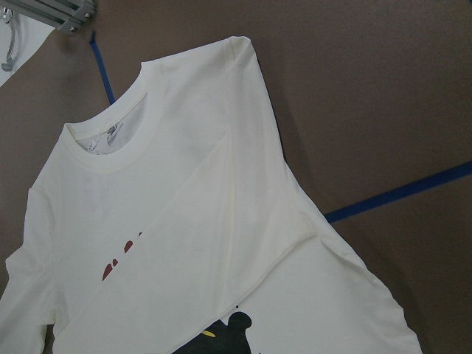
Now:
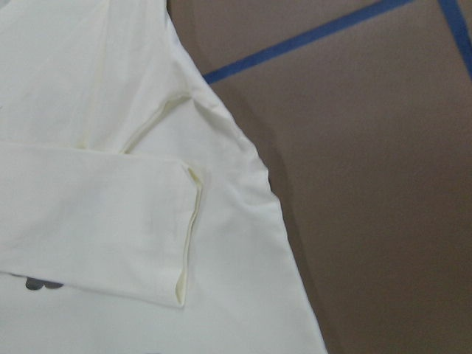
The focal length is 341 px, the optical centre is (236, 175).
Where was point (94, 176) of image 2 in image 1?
[239, 301]
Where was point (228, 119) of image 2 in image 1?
[359, 261]
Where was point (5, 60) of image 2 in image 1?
[137, 193]
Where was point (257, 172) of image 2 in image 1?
[392, 308]
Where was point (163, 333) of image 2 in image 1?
out of view
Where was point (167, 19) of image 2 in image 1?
[285, 167]
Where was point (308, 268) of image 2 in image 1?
out of view
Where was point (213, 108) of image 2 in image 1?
[342, 251]
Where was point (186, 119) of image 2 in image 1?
[316, 255]
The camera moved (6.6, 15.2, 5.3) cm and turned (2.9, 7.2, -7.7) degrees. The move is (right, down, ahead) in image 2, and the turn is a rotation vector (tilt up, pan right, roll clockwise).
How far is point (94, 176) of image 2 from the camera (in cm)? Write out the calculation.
In image 1: (239, 301)
Lens distortion: small
Without the rotation = (239, 301) rotated by (-2.9, -7.2, 7.7) degrees = (177, 319)
Parallax in y = 319 - 176 = 143 px
Pixels from centre = 319 - 175 = 144 px
Depth = (focal length * move down - pixels from centre * move ahead) / parallax = (341 * 15.2 - 144 * 5.3) / 143 = (5183.2 - 763.2) / 143 = 4420 / 143 = 30.9 cm
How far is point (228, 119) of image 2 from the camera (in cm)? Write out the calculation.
In image 1: (359, 261)
Lens distortion: small
Without the rotation = (359, 261) rotated by (-2.9, -7.2, 7.7) degrees = (301, 289)
Parallax in y = 289 - 119 = 170 px
Pixels from centre = 289 - 175 = 114 px
Depth = (focal length * move down - pixels from centre * move ahead) / parallax = (341 * 15.2 - 114 * 5.3) / 170 = (5183.2 - 604.2) / 170 = 4579 / 170 = 26.9 cm
